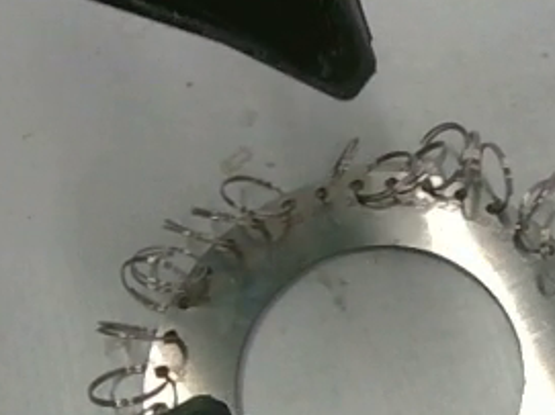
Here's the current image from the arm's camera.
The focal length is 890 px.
Is pixel (x=193, y=344) more distant from the camera than 400 mm? True or false?
=> False.
Is pixel (x=17, y=111) more distant from the camera than 160 mm? True or false?
=> True.
Is pixel (x=525, y=236) more distant from the camera than 200 mm? True or false?
=> True.
